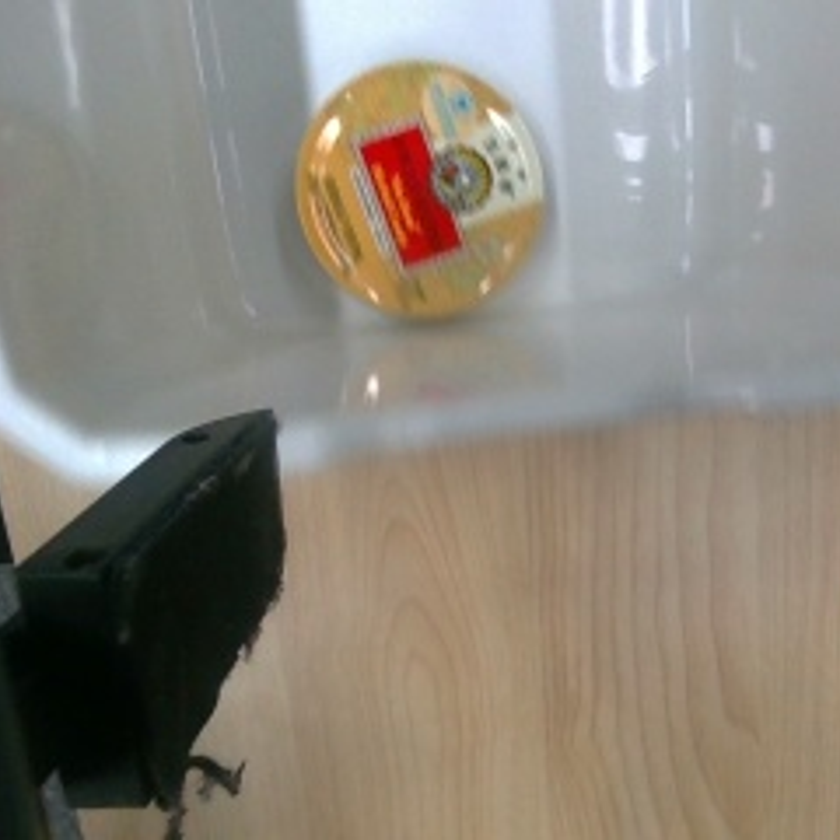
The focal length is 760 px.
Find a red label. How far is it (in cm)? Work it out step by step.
Location: (393, 155)
Endpoints: (388, 133), (431, 256)
Size in pixels = sqrt((431 - 388)^2 + (256 - 133)^2) = 130 px
Actual size: about 3.5 cm
Depth = focal length * actual size / size in pixels = 760 * 3.5 / 130 = 20.5 cm
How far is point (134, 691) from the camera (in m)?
0.066
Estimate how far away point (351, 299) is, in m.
0.239
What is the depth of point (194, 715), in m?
0.075
